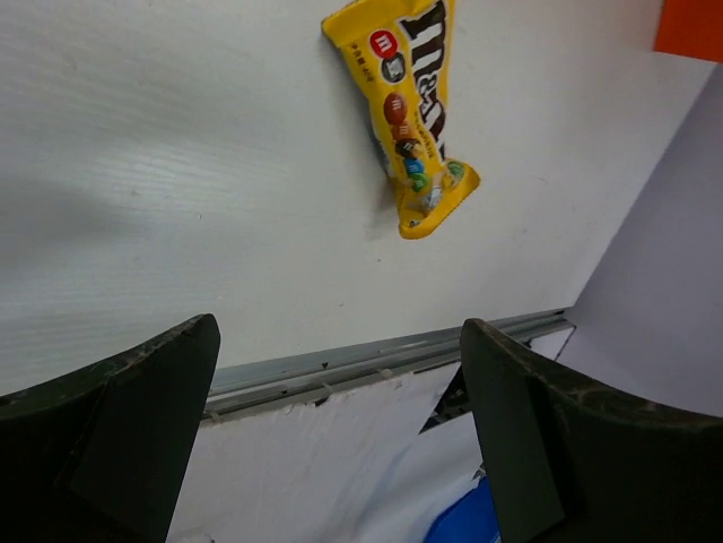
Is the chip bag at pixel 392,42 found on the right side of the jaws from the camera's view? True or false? True.
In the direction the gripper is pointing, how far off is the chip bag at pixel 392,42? The chip bag at pixel 392,42 is 114 millimeters ahead.
